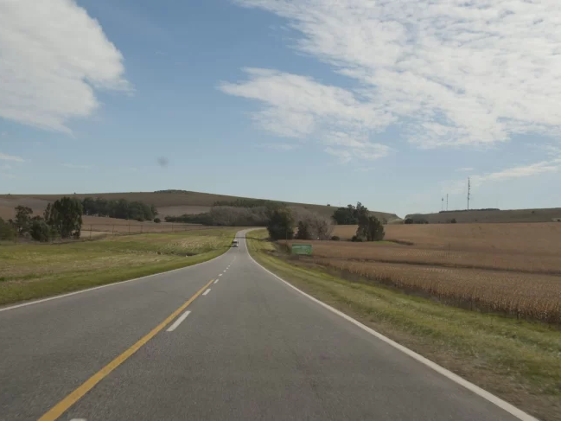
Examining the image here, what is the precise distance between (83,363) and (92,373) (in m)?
0.61

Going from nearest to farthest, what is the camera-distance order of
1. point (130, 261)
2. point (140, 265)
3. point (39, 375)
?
point (39, 375), point (140, 265), point (130, 261)

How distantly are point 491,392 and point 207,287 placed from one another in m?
15.3

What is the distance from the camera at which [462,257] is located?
6055 cm

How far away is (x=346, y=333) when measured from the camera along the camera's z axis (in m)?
10.4

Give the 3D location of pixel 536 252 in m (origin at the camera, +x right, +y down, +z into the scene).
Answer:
(35.08, 5.83, 70.89)

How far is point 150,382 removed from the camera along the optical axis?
636 centimetres

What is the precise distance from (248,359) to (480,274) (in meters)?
33.5

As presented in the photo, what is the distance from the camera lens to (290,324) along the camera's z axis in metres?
11.4

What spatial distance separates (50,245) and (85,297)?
67523 mm

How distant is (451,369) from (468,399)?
5.33ft

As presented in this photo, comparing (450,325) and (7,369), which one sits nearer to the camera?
(7,369)

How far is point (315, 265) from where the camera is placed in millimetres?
46184

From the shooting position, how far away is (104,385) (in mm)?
6148

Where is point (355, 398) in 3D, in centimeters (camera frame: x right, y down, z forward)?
(88, 220, 597)

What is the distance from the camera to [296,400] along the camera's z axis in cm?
584

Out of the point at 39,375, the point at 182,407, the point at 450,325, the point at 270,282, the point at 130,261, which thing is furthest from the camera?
the point at 130,261

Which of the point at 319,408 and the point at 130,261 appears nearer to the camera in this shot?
the point at 319,408

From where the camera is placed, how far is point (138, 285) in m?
20.4

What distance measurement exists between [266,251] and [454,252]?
1076 inches

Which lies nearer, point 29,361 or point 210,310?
point 29,361

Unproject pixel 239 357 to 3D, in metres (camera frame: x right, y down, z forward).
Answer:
(-0.65, 2.29, 7.92)

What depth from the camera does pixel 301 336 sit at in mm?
9887
